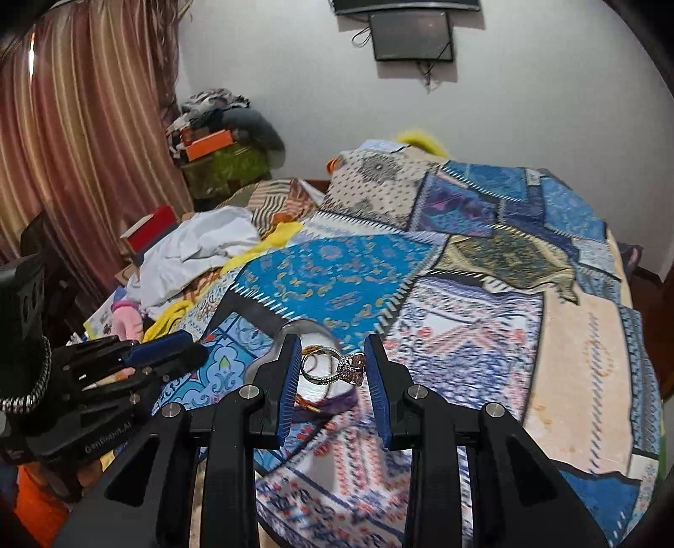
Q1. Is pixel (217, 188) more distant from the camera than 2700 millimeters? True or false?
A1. false

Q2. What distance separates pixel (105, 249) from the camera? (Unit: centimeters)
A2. approximately 118.1 centimeters

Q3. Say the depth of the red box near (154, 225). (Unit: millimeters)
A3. approximately 966 millimeters

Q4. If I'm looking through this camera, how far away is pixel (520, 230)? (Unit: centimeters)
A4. approximately 37.6 centimeters

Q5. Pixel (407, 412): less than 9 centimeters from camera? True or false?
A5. true

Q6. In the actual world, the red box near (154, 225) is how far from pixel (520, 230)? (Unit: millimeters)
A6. approximately 1287 millimeters

